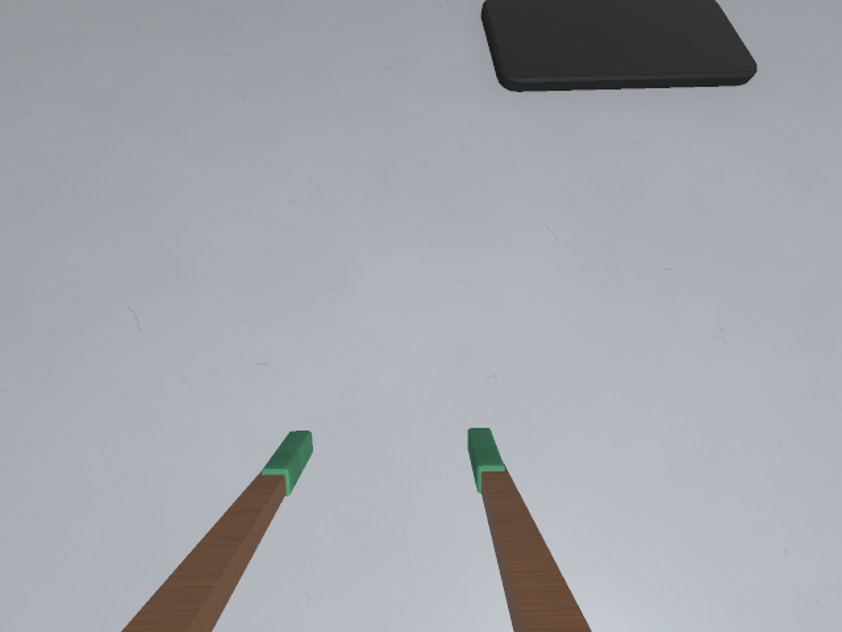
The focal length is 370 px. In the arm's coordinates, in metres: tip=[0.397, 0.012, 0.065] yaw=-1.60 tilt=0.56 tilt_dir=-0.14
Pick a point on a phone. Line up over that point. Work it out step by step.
Phone: at (613, 45)
Spot straight below the gripper: (391, 444)
Gap right in the picture ≈ 0.120 m
Gap up in the picture ≈ 0.209 m
Picture right, in the arm's axes = (cos(yaw), sin(yaw)) = (cos(-1.60), sin(-1.60)) = (-0.029, -1.000)
Picture up, in the arm's axes = (-sin(yaw), cos(yaw)) = (1.000, -0.029)
Move = gap right * picture right + gap up * picture up = 0.120 * (-0.029, -1.000) + 0.209 * (1.000, -0.029) = (0.206, -0.126) m
Goal = tip + move = (0.397, 0.012) + (0.206, -0.126) = (0.603, -0.114) m
Length of the move = sqrt(0.206^2 + (-0.126)^2) = 0.241 m
Lined up already (within 0.02 m)? 0.241 >= 0.02, so no
